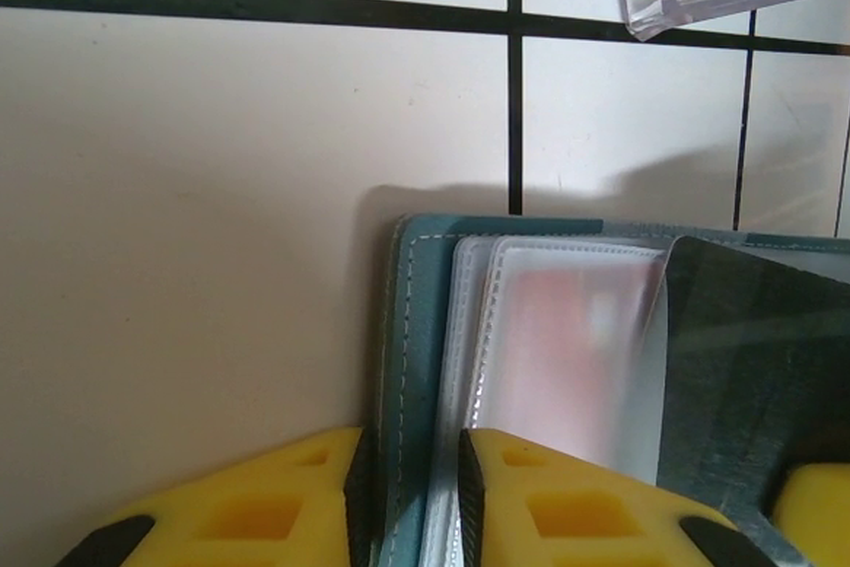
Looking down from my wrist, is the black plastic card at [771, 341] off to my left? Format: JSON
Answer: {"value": false}
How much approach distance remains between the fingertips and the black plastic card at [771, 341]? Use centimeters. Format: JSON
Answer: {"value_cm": 2}
